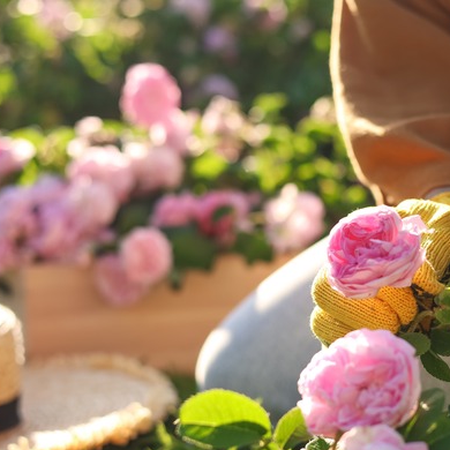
Input: What is the true length of the green rose leaf located at (223, 419), not its size in pixels? Answer in a sentence.
Output: Measured end to end, the green rose leaf located at (223, 419) is approximately 2.0 inches.
Input: Find which of the yellow knitted glove located at (442, 256) and the wooden planter box lies farther from the camera. Answer in a sentence.
Output: Of the pair the yellow knitted glove located at (442, 256) and the wooden planter box, the one farther out is the wooden planter box.
Input: How far away from the viewer does the green rose leaf located at (223, 419) sit? Answer in a sentence.
Output: Relative to the camera, the green rose leaf located at (223, 419) sits at a depth of 37.0 inches.
Input: Would you mind estimating how wide the green rose leaf located at (223, 419) is? Answer in a sentence.
Output: Side to side, the width of the green rose leaf located at (223, 419) is about 1.3 inches.
